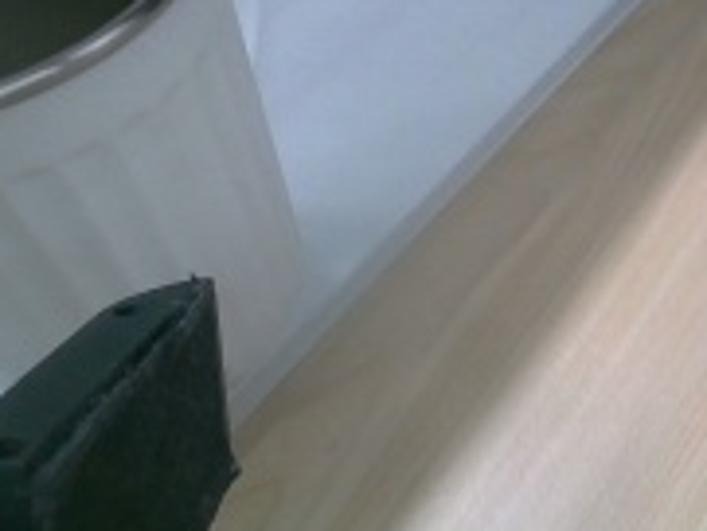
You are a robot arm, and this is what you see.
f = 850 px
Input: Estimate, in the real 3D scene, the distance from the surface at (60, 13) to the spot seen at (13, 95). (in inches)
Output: Somewhere around 3.3 inches.
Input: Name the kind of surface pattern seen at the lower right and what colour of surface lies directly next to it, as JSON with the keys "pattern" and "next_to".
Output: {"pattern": "wood grain", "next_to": "white or pale bluish surface"}
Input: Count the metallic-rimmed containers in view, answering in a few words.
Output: One container
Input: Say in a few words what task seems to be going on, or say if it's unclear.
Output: Unclear; perhaps approaching a container
